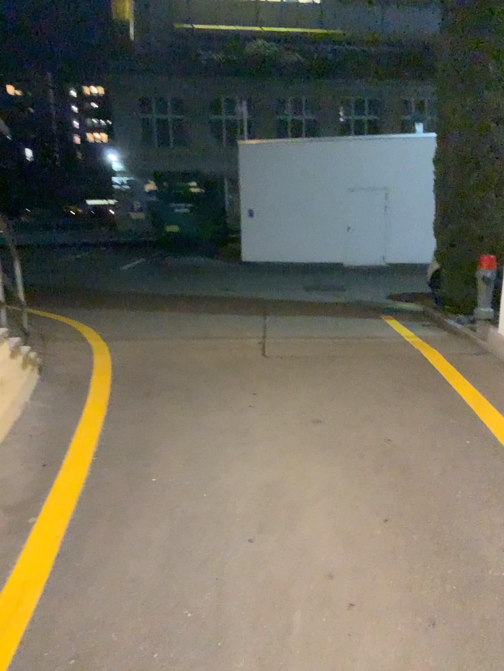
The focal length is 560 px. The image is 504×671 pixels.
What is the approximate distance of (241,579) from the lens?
2.18m

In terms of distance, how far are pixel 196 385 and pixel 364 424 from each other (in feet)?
4.88

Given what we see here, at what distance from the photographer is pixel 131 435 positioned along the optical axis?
3.56 meters

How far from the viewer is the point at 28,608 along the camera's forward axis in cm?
204

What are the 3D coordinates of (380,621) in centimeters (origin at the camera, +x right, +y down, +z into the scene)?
(45, 103, 195)

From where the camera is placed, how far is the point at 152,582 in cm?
218

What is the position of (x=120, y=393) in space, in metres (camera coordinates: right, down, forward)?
(-1.01, 0.51, 4.34)

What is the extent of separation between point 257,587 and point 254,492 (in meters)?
0.72

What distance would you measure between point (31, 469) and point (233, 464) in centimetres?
113

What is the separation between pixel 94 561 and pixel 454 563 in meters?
1.47

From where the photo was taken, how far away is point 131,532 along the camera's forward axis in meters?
2.51

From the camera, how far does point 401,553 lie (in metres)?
2.32

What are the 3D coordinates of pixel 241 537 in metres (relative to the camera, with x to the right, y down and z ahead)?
(-0.04, 0.92, 2.46)

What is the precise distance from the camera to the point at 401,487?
112 inches

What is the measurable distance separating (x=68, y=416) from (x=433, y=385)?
276cm

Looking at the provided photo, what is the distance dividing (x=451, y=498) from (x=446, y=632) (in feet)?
2.98

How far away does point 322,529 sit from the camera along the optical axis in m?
2.50

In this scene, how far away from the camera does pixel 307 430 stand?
361 centimetres
